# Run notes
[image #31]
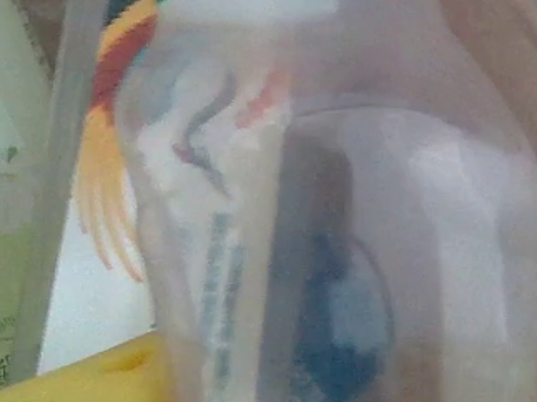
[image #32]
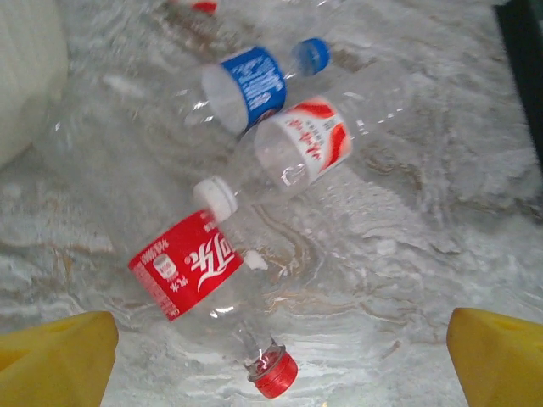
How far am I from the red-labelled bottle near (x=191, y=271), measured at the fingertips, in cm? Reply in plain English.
The fingertips are 11 centimetres from the red-labelled bottle near (x=191, y=271).

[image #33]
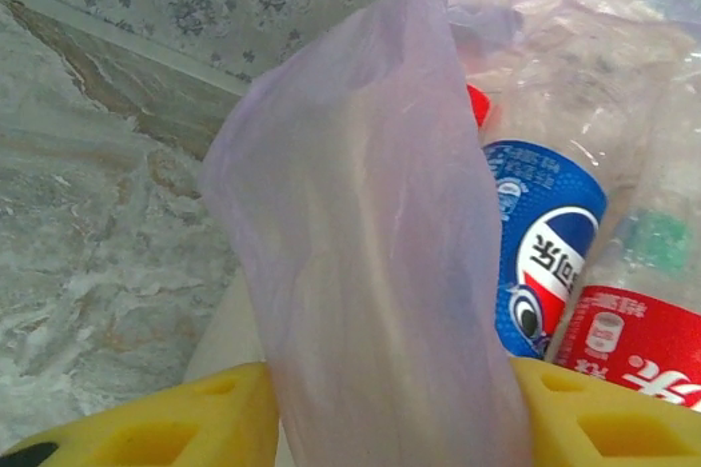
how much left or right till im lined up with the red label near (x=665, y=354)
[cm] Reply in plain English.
That's 9 centimetres to the right.

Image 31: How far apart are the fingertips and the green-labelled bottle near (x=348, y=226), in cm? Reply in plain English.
The gap is 3 centimetres.

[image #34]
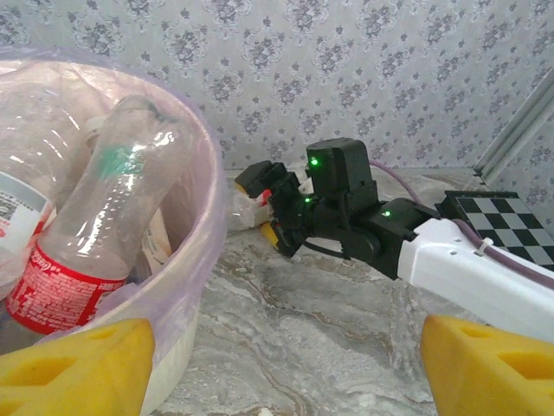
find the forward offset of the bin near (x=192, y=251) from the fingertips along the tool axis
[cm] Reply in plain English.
The bin near (x=192, y=251): 10 centimetres.

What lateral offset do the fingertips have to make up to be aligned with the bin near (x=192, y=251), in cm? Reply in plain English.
Probably 5 centimetres to the left.

